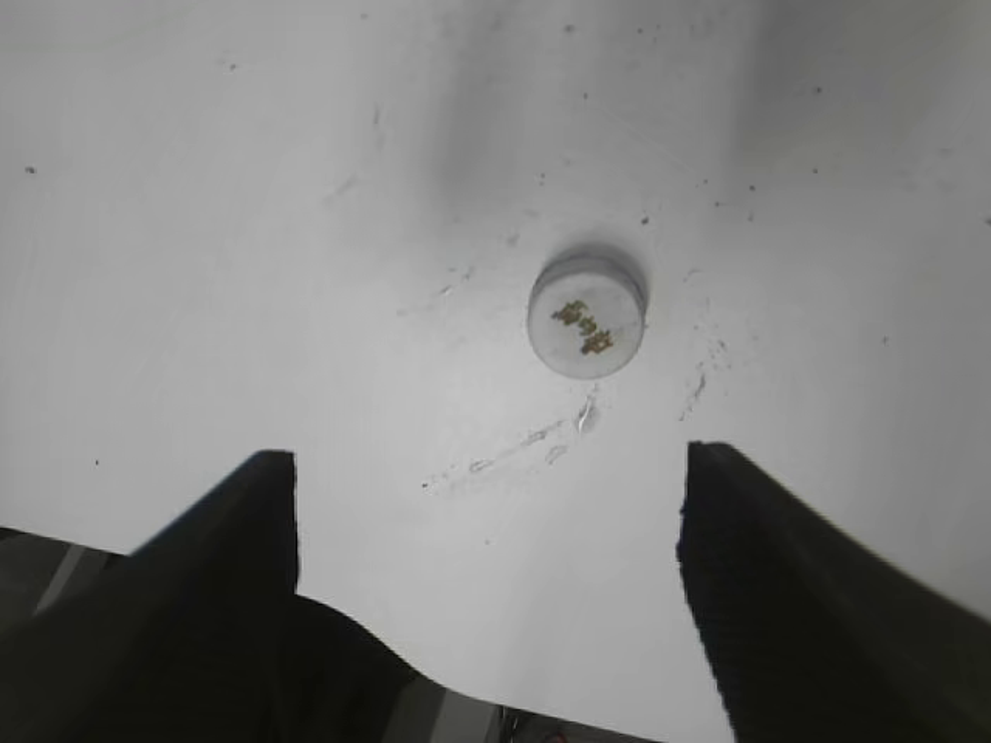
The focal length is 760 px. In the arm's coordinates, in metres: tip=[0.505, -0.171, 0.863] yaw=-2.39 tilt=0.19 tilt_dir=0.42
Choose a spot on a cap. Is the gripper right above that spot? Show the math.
Cap: pixel (587, 318)
Spot straight below the gripper: (538, 345)
Offset right in the image ~ 0.012 m
Offset up in the image ~ 0.008 m
Image right, in the arm's axes = (cos(yaw), sin(yaw)) = (cos(-2.39), sin(-2.39)) = (-0.731, -0.683)
Image up, in the arm's axes = (-sin(yaw), cos(yaw)) = (0.683, -0.731)
Move = offset right * image right + offset up * image up = 0.012 * (-0.731, -0.683) + 0.008 * (0.683, -0.731) = (-0.003, -0.014) m
Target = tip + move = (0.505, -0.171) + (-0.003, -0.014) = (0.502, -0.185) m
Length of the move = sqrt((-0.003)**2 + (-0.014)**2) = 0.014 m
Lined up (within 0.02 m)? 0.014 < 0.02, so yes
